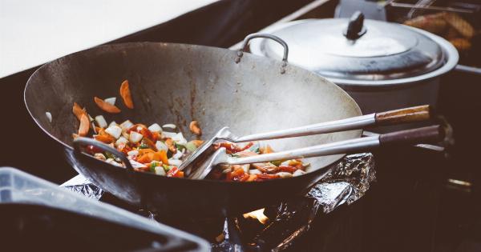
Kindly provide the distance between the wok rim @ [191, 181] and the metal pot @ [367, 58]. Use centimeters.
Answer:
Approximately 48.2 cm
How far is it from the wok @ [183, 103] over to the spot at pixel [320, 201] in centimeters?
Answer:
Approximately 28.3 cm
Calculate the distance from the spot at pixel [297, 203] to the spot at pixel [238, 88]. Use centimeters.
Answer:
Approximately 22.5 cm
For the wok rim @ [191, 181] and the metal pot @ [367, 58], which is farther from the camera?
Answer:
The metal pot
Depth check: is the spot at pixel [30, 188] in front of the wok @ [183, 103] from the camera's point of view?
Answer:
Yes
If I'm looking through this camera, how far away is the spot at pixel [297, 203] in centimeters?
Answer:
Approximately 95.9 cm
